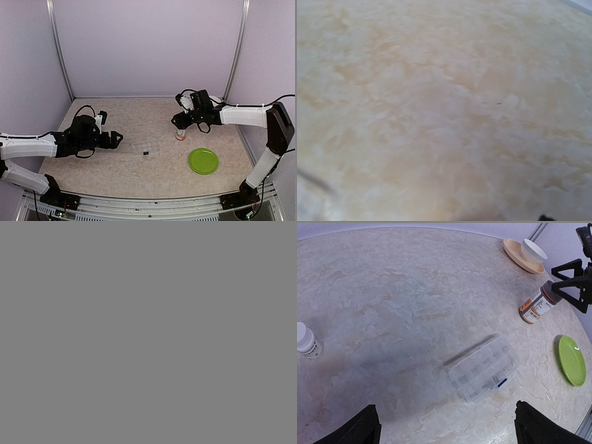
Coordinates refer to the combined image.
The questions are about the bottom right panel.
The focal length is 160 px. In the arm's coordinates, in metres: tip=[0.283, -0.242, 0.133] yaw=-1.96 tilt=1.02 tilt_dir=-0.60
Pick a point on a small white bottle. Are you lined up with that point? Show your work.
Small white bottle: pixel (305, 340)
Spot straight below the gripper: (416, 416)
Gap right in the picture ~ -0.152 m
Gap up in the picture ~ 0.065 m
Picture right, in the arm's axes = (cos(yaw), sin(yaw)) = (cos(-1.96), sin(-1.96)) = (-0.379, -0.925)
Picture up, in the arm's axes = (-sin(yaw), cos(yaw)) = (0.925, -0.379)
Move = gap right * picture right + gap up * picture up = -0.152 * (-0.379, -0.925) + 0.065 * (0.925, -0.379) = (0.118, 0.116) m
Goal = tip + move = (0.283, -0.242) + (0.118, 0.116) = (0.401, -0.126) m
Length of the move = sqrt(0.118**2 + 0.116**2) = 0.165 m
Lined up (within 0.02 m)? 0.165 >= 0.02, so no
